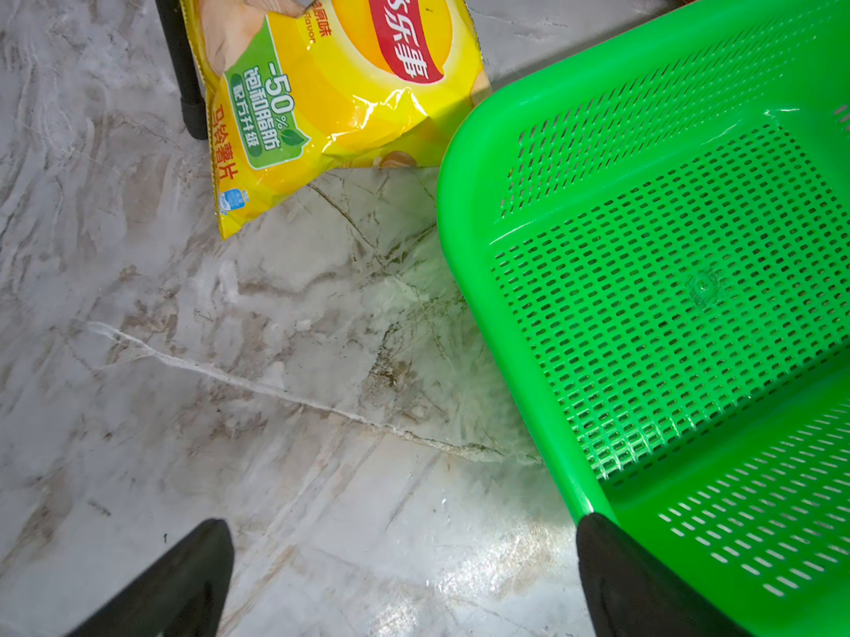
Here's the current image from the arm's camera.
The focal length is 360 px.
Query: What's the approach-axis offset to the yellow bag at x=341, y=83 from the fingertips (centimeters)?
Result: Approximately 16.4 centimetres.
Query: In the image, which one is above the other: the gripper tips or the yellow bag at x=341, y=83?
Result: The yellow bag at x=341, y=83 appears above the gripper tips in the image.
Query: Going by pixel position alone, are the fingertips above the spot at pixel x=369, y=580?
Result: Yes.
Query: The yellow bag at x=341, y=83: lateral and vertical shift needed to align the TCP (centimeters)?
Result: Roughly 3.3 centimetres left and 11.3 centimetres up.
